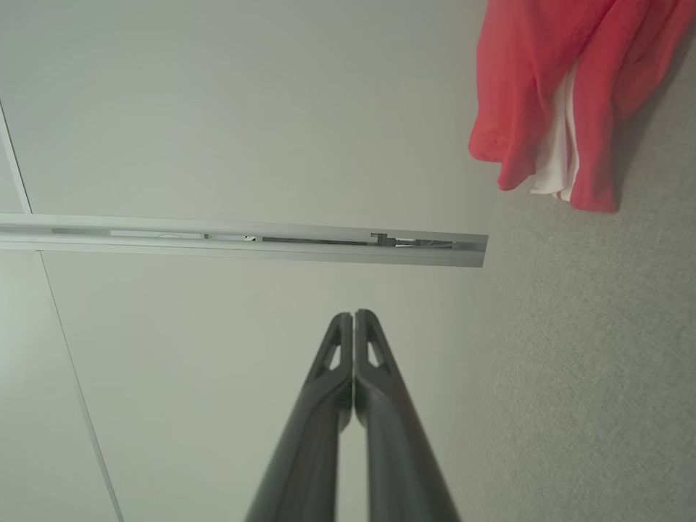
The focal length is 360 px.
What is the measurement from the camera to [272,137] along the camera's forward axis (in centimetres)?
71.1

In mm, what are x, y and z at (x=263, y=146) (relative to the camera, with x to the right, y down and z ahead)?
(-163, -221, 716)

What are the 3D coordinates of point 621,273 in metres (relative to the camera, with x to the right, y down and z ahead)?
(0.145, 0.007, 0.185)

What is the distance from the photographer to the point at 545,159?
0.820ft

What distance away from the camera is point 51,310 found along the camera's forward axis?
2.607 ft

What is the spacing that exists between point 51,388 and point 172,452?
12.90 inches

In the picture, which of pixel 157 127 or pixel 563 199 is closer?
pixel 563 199

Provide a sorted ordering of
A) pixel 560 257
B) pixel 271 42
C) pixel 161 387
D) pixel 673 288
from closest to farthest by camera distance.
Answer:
pixel 673 288 < pixel 560 257 < pixel 271 42 < pixel 161 387

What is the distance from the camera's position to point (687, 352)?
0.143 metres

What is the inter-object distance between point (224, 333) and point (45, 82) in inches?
23.34

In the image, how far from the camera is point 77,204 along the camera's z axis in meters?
0.750

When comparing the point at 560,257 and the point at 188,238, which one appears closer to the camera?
the point at 560,257

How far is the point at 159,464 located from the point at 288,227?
0.733 metres

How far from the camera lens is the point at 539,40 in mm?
231

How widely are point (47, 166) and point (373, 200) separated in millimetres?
662

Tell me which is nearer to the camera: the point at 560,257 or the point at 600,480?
the point at 600,480

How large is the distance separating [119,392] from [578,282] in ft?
3.271

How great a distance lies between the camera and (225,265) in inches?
30.75

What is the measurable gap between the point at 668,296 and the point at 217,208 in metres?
0.735

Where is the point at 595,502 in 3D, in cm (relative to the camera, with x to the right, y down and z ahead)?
(13.5, 13.2, 18.0)

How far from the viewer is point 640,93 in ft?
0.623

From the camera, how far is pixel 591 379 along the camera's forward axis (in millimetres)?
197

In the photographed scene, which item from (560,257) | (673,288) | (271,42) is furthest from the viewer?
(271,42)
